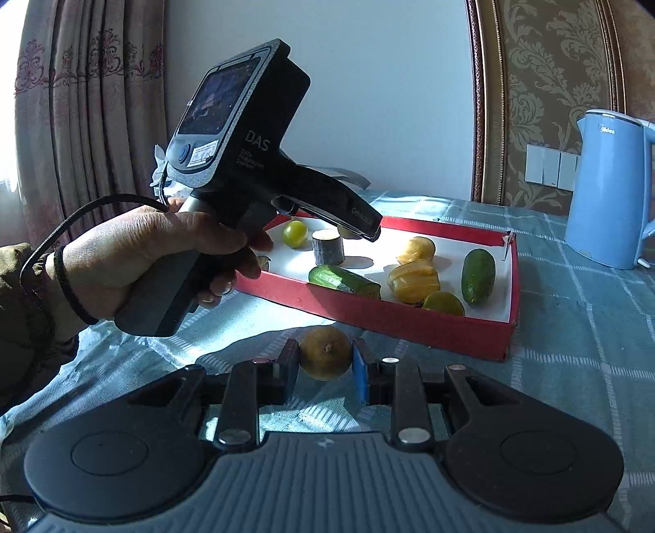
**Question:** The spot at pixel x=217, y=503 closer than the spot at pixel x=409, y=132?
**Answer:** yes

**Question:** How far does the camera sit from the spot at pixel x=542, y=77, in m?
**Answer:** 0.452 m

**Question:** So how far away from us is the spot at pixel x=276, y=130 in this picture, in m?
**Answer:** 0.146 m

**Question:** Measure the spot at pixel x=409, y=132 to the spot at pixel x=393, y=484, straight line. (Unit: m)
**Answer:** 0.826 m

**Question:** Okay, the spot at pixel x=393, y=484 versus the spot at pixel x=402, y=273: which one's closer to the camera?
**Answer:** the spot at pixel x=393, y=484

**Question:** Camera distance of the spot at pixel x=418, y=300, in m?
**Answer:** 0.259 m

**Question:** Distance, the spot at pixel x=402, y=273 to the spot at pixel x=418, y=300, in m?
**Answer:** 0.029 m

